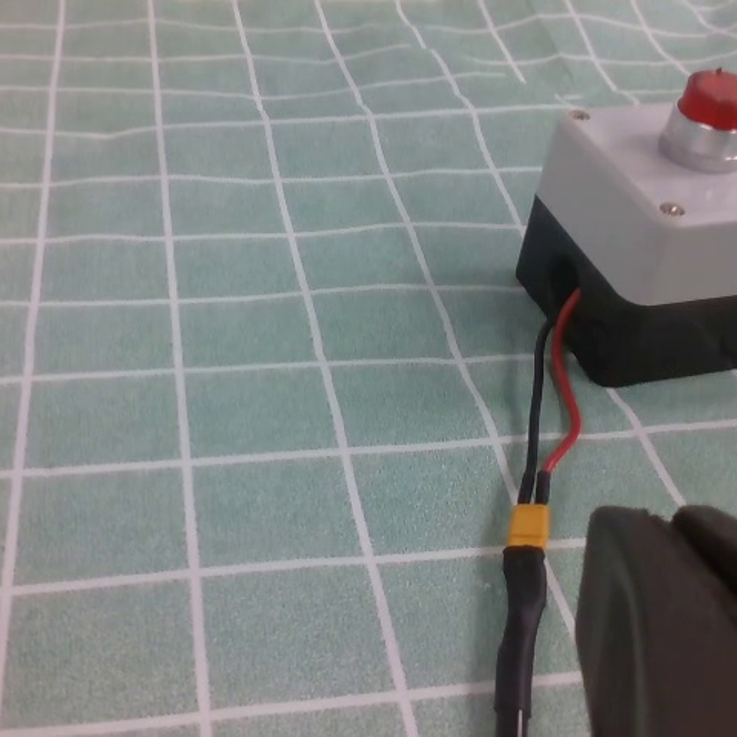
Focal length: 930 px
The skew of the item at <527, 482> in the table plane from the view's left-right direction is 79 deg.
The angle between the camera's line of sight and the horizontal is 42 deg.
